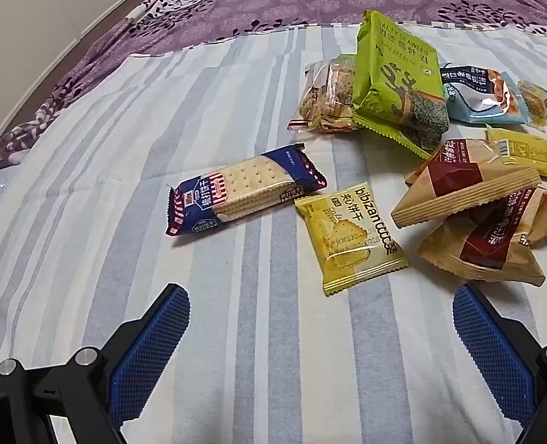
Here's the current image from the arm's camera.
Distance of the blue cracker pack at 245,187 from the lens in millimetres?
242 mm
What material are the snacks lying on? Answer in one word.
Fabric
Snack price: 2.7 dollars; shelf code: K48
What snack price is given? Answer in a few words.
2.7 dollars
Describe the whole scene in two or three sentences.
Several small wrapped snacks in blue, yellow, green, brown and clear packaging lie on a pale striped cloth, mostly towards the right. A purple patterned cloth runs along the back. Two dark gripper fingers with blue ribbed pads show at the bottom corners.
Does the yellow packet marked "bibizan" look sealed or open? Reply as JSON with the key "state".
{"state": "sealed"}
i need the depth for the green seaweed bag at 396,81
I need it in millimetres.
224 mm
